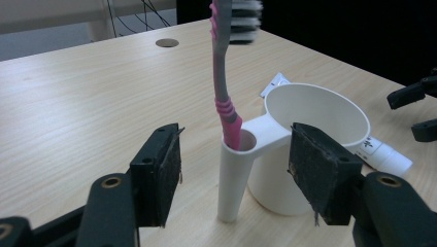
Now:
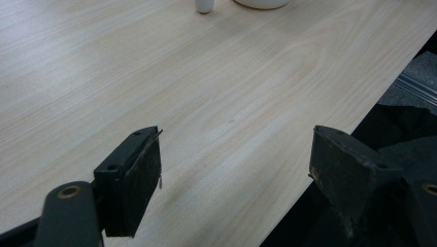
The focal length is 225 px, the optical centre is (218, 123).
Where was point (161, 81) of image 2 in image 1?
out of view
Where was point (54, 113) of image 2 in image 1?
out of view
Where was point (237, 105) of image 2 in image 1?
out of view
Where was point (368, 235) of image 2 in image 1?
on the gripper
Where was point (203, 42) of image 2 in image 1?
out of view
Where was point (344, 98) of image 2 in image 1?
out of view
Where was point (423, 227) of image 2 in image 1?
on the gripper
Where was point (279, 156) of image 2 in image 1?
out of view
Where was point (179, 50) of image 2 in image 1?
out of view
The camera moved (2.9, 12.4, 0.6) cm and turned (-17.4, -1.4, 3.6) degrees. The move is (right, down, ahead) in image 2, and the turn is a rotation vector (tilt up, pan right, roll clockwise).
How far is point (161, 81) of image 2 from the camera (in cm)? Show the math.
Match in image 1: out of view, so can't triangulate
Depth ~ 16.3 cm
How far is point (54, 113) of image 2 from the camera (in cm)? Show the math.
Match in image 1: out of view, so can't triangulate
Depth ~ 14.6 cm
